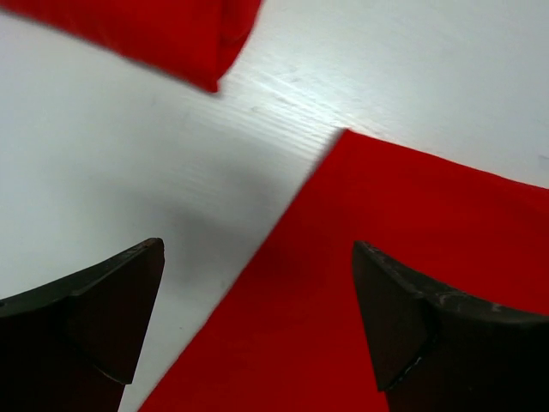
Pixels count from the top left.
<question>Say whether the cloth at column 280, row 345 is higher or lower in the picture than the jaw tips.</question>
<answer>lower</answer>
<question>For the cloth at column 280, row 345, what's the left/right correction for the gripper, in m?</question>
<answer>right by 0.016 m</answer>
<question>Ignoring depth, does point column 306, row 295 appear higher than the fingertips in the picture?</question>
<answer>no</answer>
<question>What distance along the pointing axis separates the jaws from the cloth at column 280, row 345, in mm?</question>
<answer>approx. 7 mm</answer>
